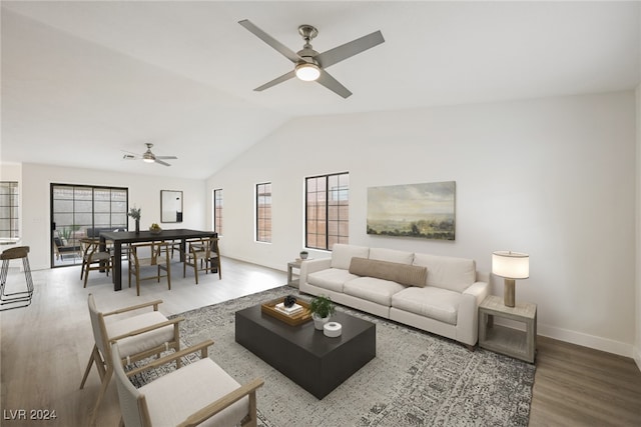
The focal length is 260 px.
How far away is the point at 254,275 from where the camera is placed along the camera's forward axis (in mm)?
5648

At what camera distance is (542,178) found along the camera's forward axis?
3.04 meters

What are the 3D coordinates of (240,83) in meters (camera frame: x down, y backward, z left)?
(-1.80, -3.64, 1.10)

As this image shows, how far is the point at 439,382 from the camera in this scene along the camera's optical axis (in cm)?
220

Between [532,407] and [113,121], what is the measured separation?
6.50m

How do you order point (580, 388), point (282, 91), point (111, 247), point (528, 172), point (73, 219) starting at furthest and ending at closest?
point (73, 219), point (111, 247), point (282, 91), point (528, 172), point (580, 388)

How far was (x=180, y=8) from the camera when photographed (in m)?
2.17

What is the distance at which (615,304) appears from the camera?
269cm

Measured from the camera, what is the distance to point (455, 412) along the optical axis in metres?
1.88

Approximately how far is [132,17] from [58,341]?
11.0ft

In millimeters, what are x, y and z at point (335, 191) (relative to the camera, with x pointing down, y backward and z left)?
(-437, -5234, -288)

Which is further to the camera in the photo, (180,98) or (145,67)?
(180,98)

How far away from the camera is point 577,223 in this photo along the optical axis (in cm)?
285

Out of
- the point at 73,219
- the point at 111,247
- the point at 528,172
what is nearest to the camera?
the point at 528,172

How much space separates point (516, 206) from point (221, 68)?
13.0ft

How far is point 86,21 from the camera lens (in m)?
2.45

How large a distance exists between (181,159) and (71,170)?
259 centimetres

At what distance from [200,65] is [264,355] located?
10.8 ft

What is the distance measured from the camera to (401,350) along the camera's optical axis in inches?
105

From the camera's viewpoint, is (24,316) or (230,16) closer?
(230,16)

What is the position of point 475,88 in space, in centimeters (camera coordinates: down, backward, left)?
(-142, -300, -176)

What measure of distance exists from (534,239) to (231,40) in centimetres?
397

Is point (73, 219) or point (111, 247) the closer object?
point (111, 247)
